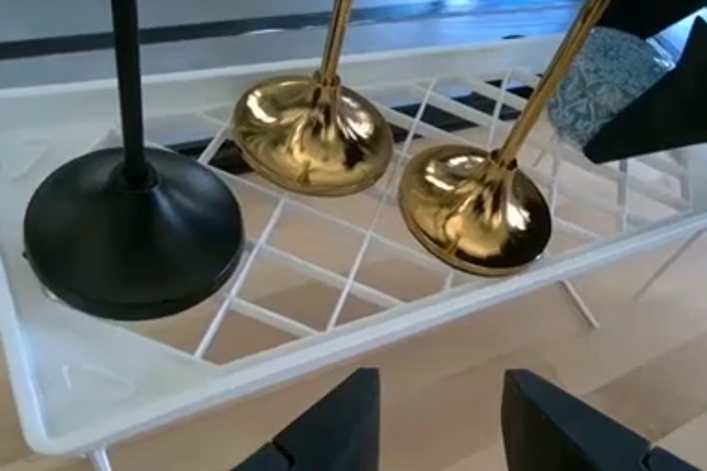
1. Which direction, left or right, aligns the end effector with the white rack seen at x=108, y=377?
left
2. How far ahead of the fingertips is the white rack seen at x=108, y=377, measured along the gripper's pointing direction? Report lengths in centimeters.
5.8
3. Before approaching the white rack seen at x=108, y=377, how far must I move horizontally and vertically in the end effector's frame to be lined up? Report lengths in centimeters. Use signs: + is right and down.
[-9.0, 2.8]
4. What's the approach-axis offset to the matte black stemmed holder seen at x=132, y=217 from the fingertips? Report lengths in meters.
0.083
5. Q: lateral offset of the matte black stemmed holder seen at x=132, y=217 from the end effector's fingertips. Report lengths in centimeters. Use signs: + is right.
-8.7
